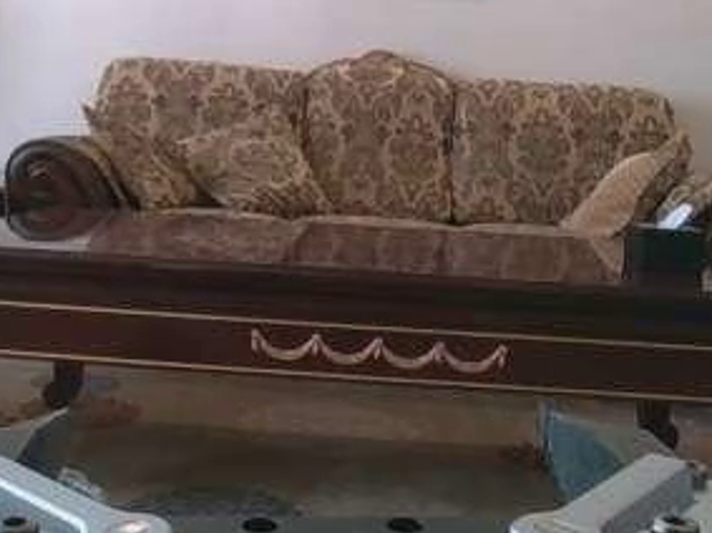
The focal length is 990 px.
the surface at [104, 167] depth estimate: 2.93 meters.
the surface at [572, 91] distance from lens: 3.50 meters.
the surface at [111, 355] vs the surface at [61, 398] nearer camera: The surface at [111, 355].
measured distance the surface at [310, 187] to the surface at [111, 355]: 1.67 meters.
the surface at [421, 179] ↔ the surface at [262, 501] distance: 1.73 meters.
